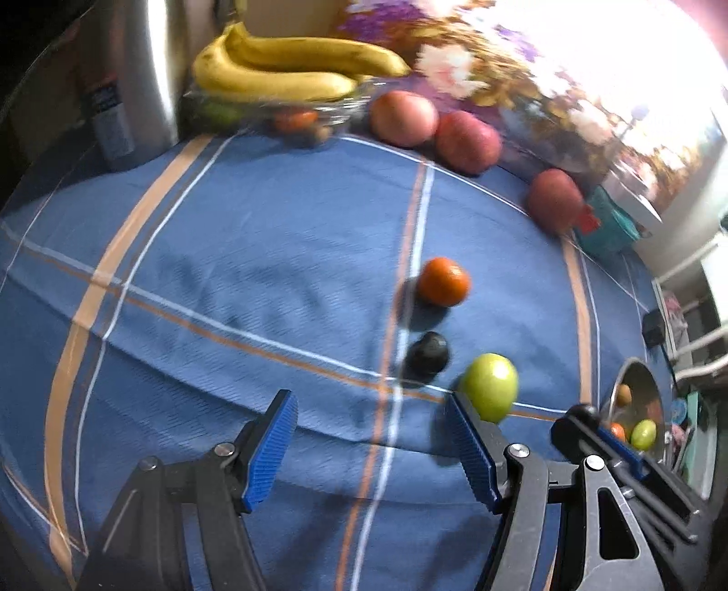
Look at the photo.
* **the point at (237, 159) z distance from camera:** 0.204 meters
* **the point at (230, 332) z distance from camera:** 0.155 meters
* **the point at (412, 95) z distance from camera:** 0.224 meters
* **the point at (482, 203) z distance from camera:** 0.260 meters
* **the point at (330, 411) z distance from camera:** 0.155 meters
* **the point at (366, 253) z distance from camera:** 0.200 meters
